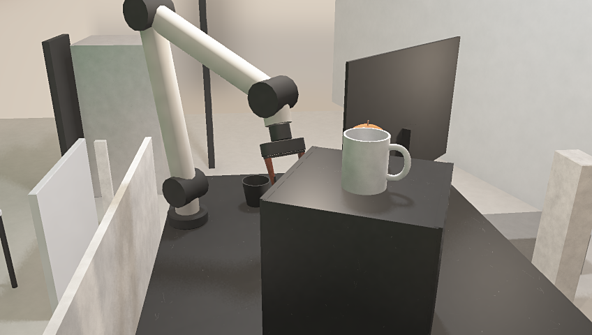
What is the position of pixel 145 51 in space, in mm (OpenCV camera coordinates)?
(-386, -296, 1281)

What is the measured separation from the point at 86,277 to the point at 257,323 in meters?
0.348

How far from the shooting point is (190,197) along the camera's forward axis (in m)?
1.376

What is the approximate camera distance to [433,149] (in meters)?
1.572

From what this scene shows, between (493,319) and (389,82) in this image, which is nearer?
(493,319)

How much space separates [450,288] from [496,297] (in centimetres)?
9.8

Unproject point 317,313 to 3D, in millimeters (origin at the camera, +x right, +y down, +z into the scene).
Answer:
(36, 243, 833)

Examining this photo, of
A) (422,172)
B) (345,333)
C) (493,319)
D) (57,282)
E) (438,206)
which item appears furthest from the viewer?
(57,282)

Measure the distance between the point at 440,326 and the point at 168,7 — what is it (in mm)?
993

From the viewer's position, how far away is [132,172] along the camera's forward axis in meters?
1.409

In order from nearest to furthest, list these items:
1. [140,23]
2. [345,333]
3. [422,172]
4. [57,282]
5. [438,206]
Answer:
[438,206]
[345,333]
[422,172]
[140,23]
[57,282]

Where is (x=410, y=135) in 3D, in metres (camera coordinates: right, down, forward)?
(0.309, -0.088, 1.354)

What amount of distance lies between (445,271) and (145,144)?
1006 millimetres

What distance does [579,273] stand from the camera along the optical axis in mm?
2364

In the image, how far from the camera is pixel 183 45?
1.232 metres

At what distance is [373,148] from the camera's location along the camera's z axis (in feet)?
2.573

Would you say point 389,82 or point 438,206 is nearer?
point 438,206

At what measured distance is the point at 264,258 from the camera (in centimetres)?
83.1

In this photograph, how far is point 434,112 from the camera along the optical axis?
151.1 cm

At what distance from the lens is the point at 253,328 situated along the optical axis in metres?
1.018

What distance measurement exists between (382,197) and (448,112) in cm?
89.5

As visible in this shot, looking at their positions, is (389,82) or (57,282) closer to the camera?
(389,82)

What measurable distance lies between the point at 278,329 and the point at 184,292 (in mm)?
339
